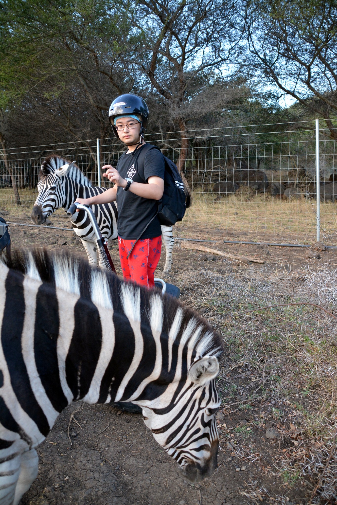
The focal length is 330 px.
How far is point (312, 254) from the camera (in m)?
6.020
